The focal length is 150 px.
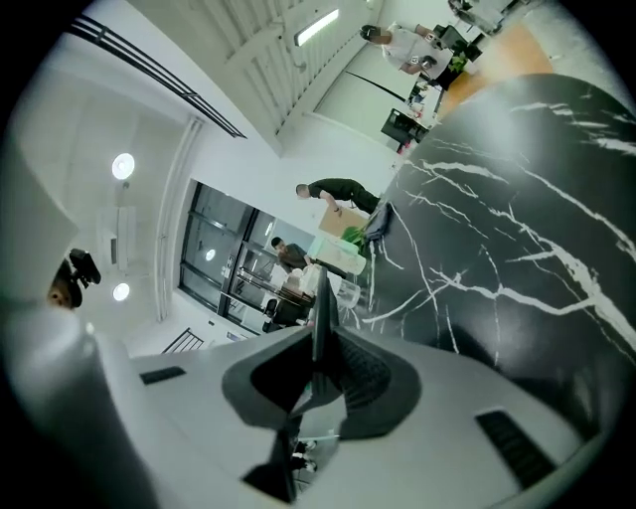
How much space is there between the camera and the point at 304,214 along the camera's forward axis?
293.8 centimetres

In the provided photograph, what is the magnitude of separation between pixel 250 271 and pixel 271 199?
187.3 cm

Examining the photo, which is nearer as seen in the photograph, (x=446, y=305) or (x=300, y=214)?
(x=446, y=305)

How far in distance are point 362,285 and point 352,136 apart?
3.33 m

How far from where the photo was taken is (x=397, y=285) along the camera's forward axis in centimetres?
28.2

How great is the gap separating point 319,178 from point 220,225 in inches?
104.50

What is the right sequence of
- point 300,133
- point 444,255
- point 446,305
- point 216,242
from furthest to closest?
point 216,242 > point 300,133 > point 444,255 > point 446,305

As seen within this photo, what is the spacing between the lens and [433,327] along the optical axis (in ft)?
0.53

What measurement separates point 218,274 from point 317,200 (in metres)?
3.29

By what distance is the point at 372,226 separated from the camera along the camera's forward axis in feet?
1.80

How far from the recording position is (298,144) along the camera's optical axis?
8.647ft

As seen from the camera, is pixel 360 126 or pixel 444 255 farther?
pixel 360 126

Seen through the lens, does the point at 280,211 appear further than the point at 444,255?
Yes

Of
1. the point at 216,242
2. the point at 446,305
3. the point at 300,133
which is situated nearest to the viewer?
the point at 446,305

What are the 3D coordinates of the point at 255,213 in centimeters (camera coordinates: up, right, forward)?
(92.4, -151.4, 320.3)

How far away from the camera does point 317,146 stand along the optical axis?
2.65 metres

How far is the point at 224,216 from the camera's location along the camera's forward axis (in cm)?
324.5

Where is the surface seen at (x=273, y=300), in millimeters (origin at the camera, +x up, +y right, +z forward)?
(-725, -745, 2195)

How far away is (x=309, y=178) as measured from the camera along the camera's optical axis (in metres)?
2.78

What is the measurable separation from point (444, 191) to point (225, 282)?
448.4 centimetres

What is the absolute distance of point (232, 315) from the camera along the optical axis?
3.91 meters

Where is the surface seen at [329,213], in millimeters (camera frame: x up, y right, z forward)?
(795, 141, 2887)

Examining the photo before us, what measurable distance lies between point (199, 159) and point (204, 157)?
158 mm
